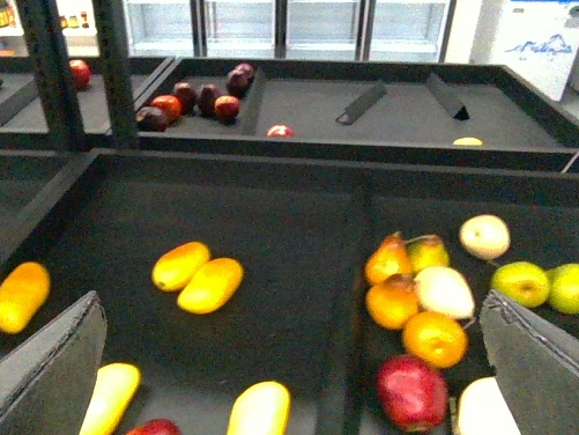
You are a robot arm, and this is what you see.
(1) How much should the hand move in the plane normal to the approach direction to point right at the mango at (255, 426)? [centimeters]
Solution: right 0.3cm, down 38.6cm
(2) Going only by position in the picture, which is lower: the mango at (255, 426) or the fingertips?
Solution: the mango at (255, 426)
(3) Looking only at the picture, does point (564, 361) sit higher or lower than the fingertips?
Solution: lower
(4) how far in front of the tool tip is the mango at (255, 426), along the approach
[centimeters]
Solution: about 22.8cm
